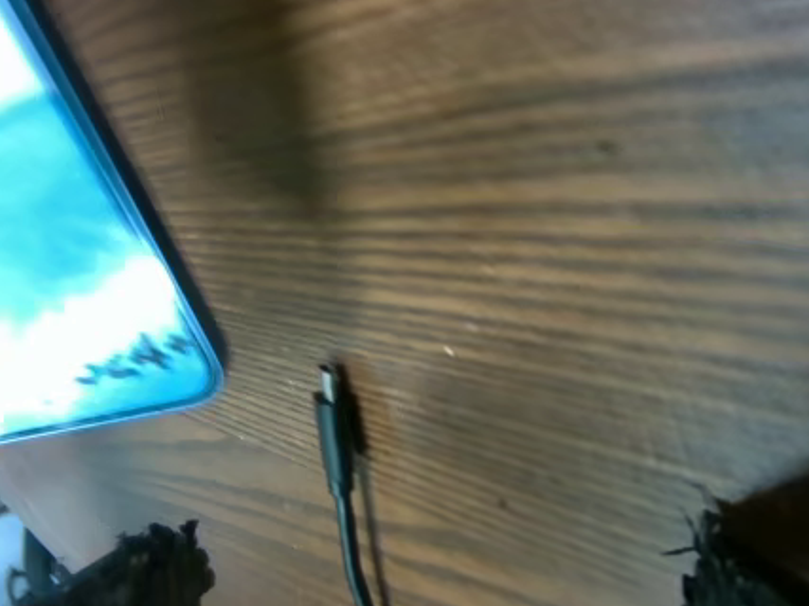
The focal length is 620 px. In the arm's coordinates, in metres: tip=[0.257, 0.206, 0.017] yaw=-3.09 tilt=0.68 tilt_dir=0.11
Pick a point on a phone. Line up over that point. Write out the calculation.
Phone: pixel (35, 330)
Where the gripper would land: (551, 468)
Offset right in the picture ≈ -0.072 m
Offset up in the picture ≈ 0.027 m
Picture right, in the arm's axes = (cos(yaw), sin(yaw)) = (cos(-3.09), sin(-3.09)) = (-0.999, -0.052)
Picture up, in the arm's axes = (-sin(yaw), cos(yaw)) = (0.052, -0.999)
Move = offset right * picture right + offset up * picture up = -0.072 * (-0.999, -0.052) + 0.027 * (0.052, -0.999) = (0.073, -0.023) m
New position = tip + move = (0.257, 0.206) + (0.073, -0.023) = (0.330, 0.183) m
Length of the move = sqrt(0.073^2 + (-0.023)^2) = 0.077 m
Lined up already (within 0.02 m)? 0.077 >= 0.02, so no
